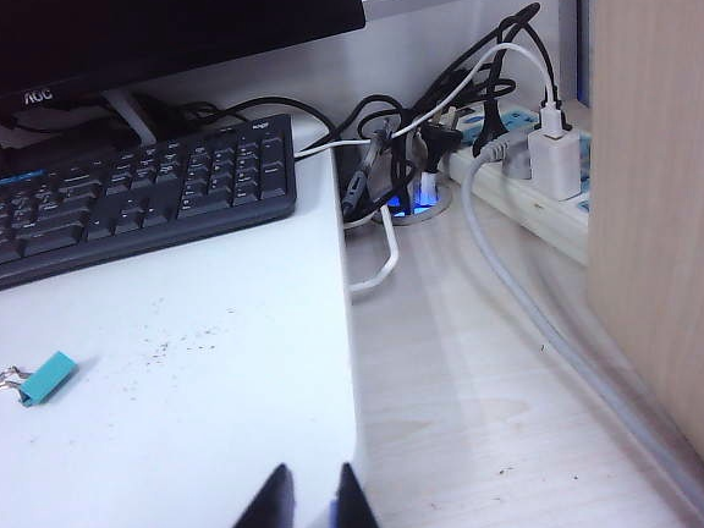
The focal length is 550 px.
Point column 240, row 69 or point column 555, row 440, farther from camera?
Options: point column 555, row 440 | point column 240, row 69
point column 240, row 69
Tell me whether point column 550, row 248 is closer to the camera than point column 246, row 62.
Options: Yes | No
Yes
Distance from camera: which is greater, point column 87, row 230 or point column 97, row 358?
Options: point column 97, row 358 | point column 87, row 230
point column 87, row 230
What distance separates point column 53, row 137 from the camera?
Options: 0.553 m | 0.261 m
0.553 m
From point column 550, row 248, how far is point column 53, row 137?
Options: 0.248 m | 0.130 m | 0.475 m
0.475 m
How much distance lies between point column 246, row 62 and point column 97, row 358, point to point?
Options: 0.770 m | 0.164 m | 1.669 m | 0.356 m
0.356 m
